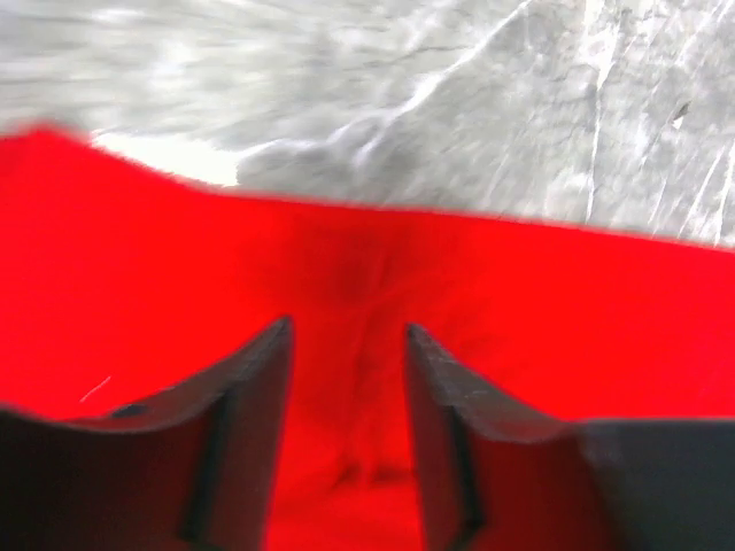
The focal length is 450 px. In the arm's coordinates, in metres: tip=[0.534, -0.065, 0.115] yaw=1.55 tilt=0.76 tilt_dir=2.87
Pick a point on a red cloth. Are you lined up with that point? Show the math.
Red cloth: at (139, 276)
Going straight down, the gripper lands at: (318, 291)
Error right in the picture ~ -0.082 m
Error up in the picture ~ 0.009 m
Picture right, in the arm's axes = (cos(yaw), sin(yaw)) = (cos(1.55), sin(1.55)) = (0.021, 1.000)
Picture up, in the arm's axes = (-sin(yaw), cos(yaw)) = (-1.000, 0.021)
Move = error right * picture right + error up * picture up = -0.082 * (0.021, 1.000) + 0.009 * (-1.000, 0.021) = (-0.011, -0.082) m
New position = tip + move = (0.534, -0.065) + (-0.011, -0.082) = (0.523, -0.147) m
Distance to move = sqrt((-0.011)**2 + (-0.082)**2) = 0.083 m
Lined up (within 0.02 m)? 0.083 >= 0.02, so no
